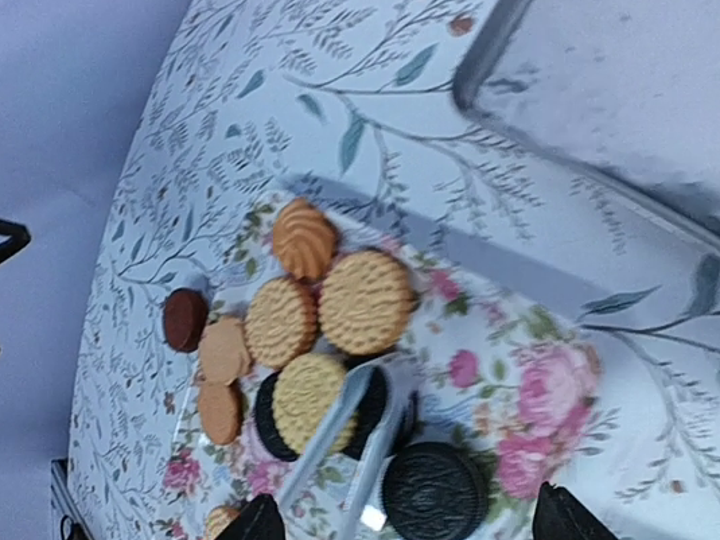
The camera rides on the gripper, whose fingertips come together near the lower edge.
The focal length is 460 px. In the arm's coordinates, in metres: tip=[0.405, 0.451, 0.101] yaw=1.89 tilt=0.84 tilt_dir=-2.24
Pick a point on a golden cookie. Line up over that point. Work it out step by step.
Golden cookie: pixel (365, 309)
Where the gripper would land: (526, 456)
Gap right in the picture ≈ -0.066 m
Gap up in the picture ≈ 0.063 m
Picture right, in the arm's axes = (cos(yaw), sin(yaw)) = (cos(1.89), sin(1.89)) = (-0.314, 0.949)
Picture up, in the arm's axes = (-sin(yaw), cos(yaw)) = (-0.949, -0.314)
Move = gap right × picture right + gap up × picture up = -0.066 × (-0.314, 0.949) + 0.063 × (-0.949, -0.314) = (-0.039, -0.082) m
Target = tip + move = (0.405, 0.451) + (-0.039, -0.082) = (0.366, 0.369) m
Distance to move = √((-0.039)² + (-0.082)²) = 0.091 m
Lined up already (within 0.02 m)? 0.091 ≥ 0.02, so no
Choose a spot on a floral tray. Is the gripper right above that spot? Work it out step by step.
Floral tray: pixel (508, 389)
Where the gripper would land: (526, 456)
Gap right in the picture ≈ -0.006 m
Gap up in the picture ≈ 0.026 m
Picture right, in the arm's axes = (cos(yaw), sin(yaw)) = (cos(1.89), sin(1.89)) = (-0.314, 0.949)
Picture up, in the arm's axes = (-sin(yaw), cos(yaw)) = (-0.949, -0.314)
Move = gap right × picture right + gap up × picture up = -0.006 × (-0.314, 0.949) + 0.026 × (-0.949, -0.314) = (-0.023, -0.014) m
Target = tip + move = (0.405, 0.451) + (-0.023, -0.014) = (0.382, 0.437) m
Distance to move = √((-0.023)² + (-0.014)²) = 0.027 m
Lined up (within 0.02 m)? 0.027 ≥ 0.02, so no
